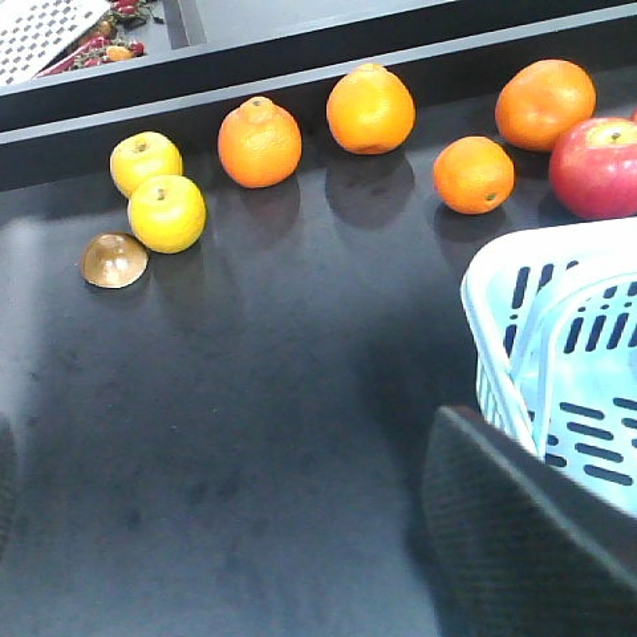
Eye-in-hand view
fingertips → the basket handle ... 39.8 cm.
